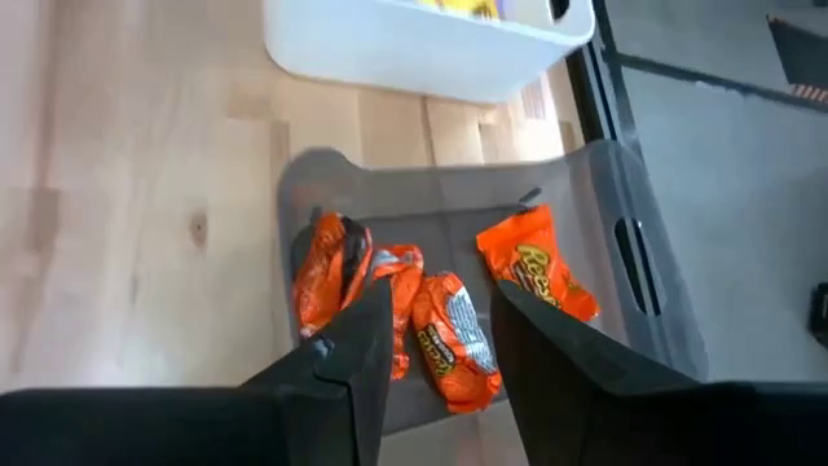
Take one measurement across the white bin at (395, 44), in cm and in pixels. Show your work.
Physical size ≈ 18.1 cm
Edges: (268, 51), (571, 51)
Size in the image = 571 - 268 = 303 px
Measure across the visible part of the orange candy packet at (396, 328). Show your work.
Physical size ≈ 6.9 cm
Edges: (396, 246), (396, 378)
Size in the image = 378 - 246 = 132 px
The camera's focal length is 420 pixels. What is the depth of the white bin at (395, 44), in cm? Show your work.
Distance = focal length * physical size / size in the image = 420 * 18.1 / 303 = 25.1 cm
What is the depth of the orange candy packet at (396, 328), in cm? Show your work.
Distance = focal length * physical size / size in the image = 420 * 6.9 / 132 = 22.0 cm
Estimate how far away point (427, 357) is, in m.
0.23
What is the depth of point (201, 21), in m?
0.25
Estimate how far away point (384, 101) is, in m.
0.28
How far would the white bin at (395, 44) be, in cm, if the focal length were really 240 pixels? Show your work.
Distance = focal length * physical size / size in the image = 240 * 18.1 / 303 = 14.3 cm
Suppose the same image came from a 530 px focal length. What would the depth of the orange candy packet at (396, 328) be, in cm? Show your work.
Distance = focal length * physical size / size in the image = 530 * 6.9 / 132 = 27.7 cm
